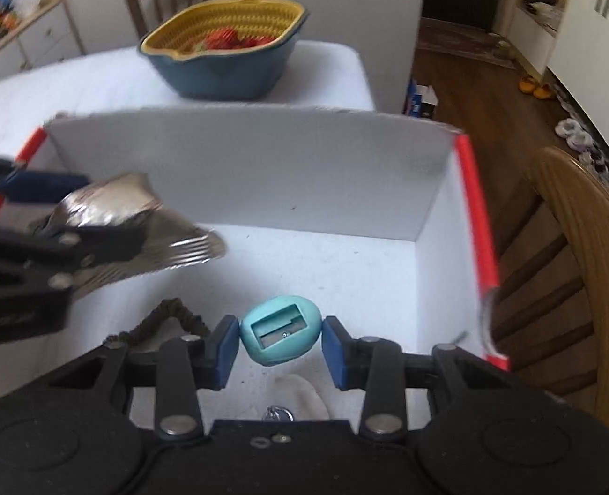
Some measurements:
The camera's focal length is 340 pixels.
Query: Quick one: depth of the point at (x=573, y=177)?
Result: I'd estimate 29.3 cm.
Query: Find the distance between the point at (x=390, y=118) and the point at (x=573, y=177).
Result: Roughly 27.6 cm.
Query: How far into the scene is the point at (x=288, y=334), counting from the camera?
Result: Estimated at 13.4 cm.
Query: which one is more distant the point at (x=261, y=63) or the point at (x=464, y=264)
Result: That's the point at (x=261, y=63).
